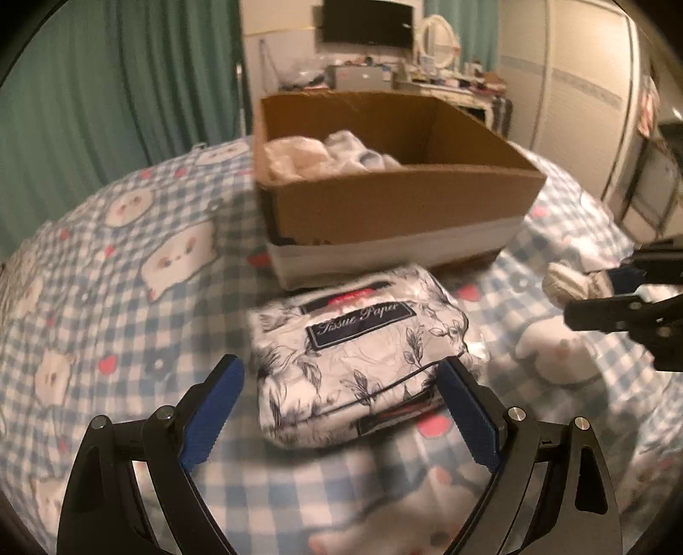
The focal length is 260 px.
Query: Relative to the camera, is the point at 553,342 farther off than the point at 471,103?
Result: No.
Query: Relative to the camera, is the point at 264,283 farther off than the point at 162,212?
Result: No.
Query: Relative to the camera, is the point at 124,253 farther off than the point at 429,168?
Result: Yes.
